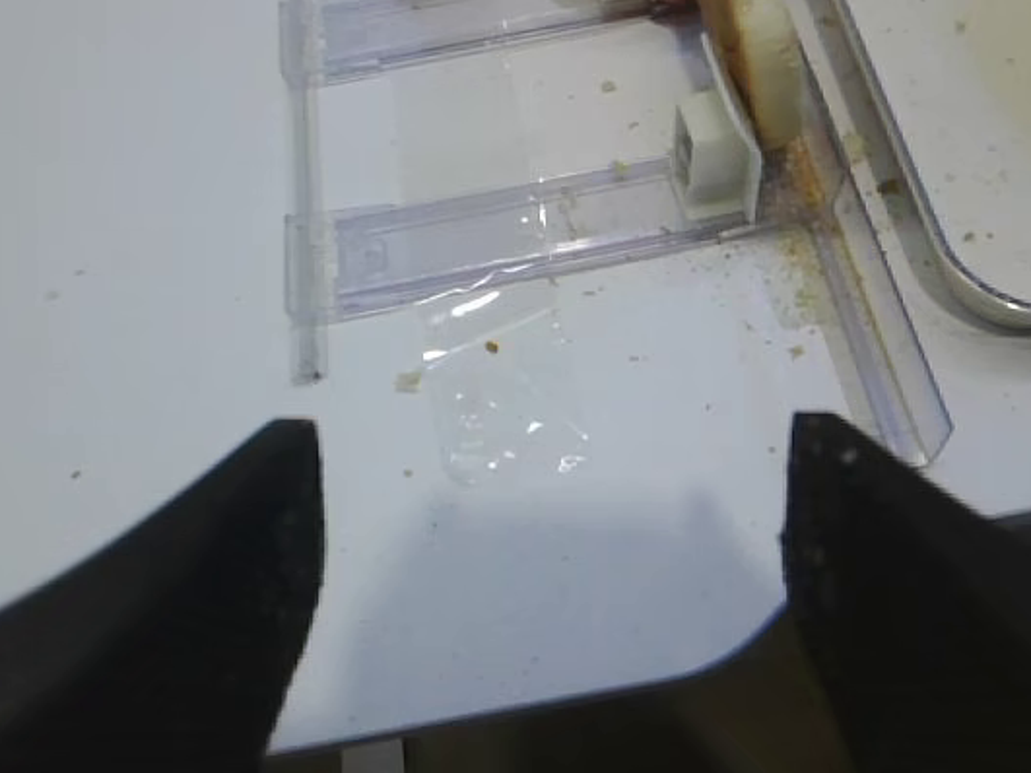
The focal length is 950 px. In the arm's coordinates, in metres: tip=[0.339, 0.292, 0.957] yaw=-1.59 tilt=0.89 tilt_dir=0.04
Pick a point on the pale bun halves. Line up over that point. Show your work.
Pale bun halves: at (750, 8)
Where the gripper would land: (592, 643)
Offset right in the picture ≈ 0.049 m
Offset up in the picture ≈ 0.147 m
Picture right, in the arm's axes = (cos(yaw), sin(yaw)) = (cos(-1.59), sin(-1.59)) = (-0.019, -1.000)
Picture up, in the arm's axes = (-sin(yaw), cos(yaw)) = (1.000, -0.019)
Move = offset right * picture right + offset up * picture up = 0.049 * (-0.019, -1.000) + 0.147 * (1.000, -0.019) = (0.146, -0.052) m
New position = tip + move = (0.339, 0.292) + (0.146, -0.052) = (0.485, 0.240) m
Distance to move = sqrt(0.146^2 + (-0.052)^2) = 0.155 m
Lined up before the move (within 0.02 m)? 0.155 >= 0.02, so no
